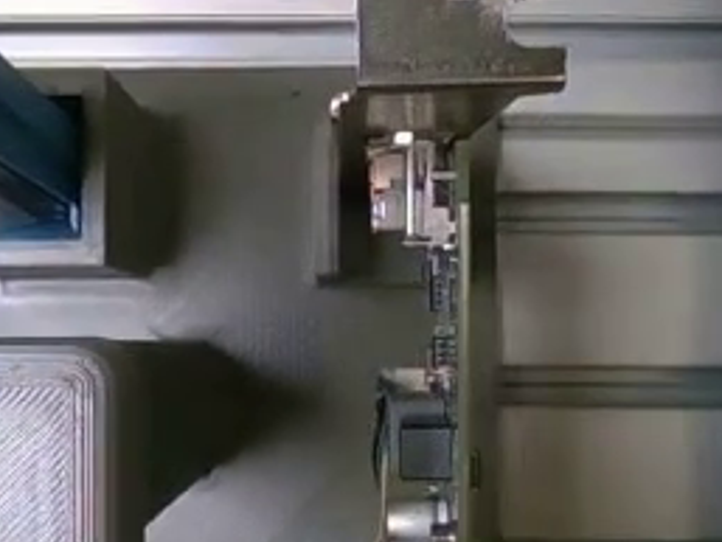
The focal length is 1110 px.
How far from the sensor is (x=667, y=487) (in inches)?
9.83

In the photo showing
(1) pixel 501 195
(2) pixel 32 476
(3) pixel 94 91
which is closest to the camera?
(2) pixel 32 476

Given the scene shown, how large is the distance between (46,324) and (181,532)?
5.6 cm

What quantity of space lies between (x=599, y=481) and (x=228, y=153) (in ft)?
0.367

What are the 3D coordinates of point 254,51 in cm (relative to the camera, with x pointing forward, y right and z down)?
(25.7, -2.5, -5.0)

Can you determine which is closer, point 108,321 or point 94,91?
point 94,91

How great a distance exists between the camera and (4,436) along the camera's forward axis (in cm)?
10.4

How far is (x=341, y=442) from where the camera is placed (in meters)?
0.245

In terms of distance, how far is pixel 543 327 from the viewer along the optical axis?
0.829 feet

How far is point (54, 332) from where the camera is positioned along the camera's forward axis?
0.248 m

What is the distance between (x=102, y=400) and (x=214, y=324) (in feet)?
0.461

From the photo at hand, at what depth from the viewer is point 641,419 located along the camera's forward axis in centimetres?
25.1

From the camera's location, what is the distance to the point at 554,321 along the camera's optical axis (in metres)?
0.253

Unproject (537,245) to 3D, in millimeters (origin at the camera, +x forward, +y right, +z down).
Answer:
(254, 40, -6)

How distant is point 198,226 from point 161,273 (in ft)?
0.044

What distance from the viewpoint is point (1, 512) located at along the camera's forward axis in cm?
10.3
